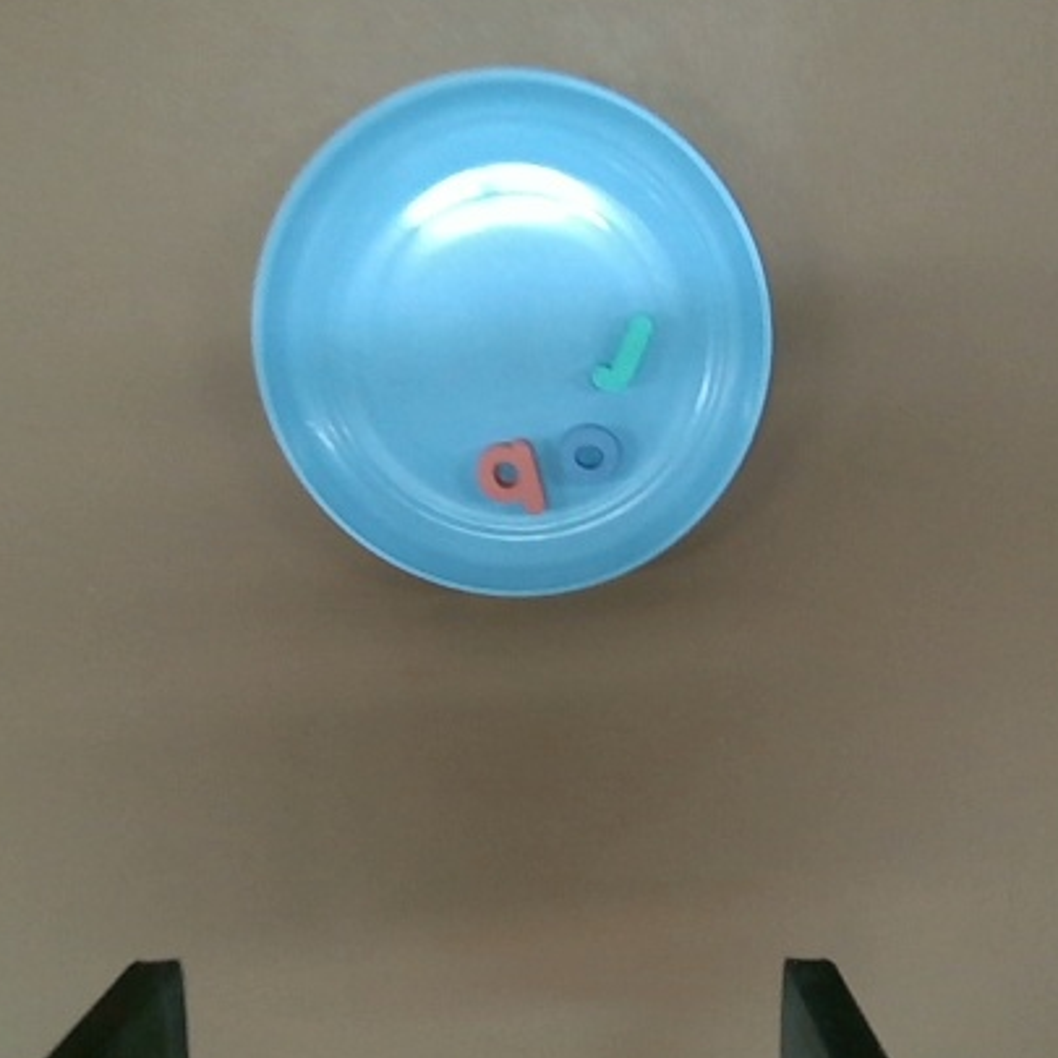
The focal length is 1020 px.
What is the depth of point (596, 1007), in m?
0.536
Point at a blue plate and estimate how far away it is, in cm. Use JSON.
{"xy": [510, 299], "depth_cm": 39.5}
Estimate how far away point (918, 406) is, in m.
0.416
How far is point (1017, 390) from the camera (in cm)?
41.3
